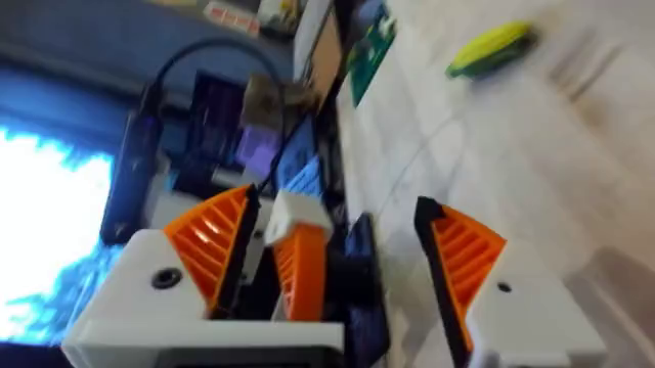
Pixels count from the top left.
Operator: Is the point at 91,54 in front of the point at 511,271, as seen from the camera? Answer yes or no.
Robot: No
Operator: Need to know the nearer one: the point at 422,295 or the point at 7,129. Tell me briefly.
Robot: Should be the point at 422,295.
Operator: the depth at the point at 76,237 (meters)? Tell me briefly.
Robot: Around 2.87 meters.
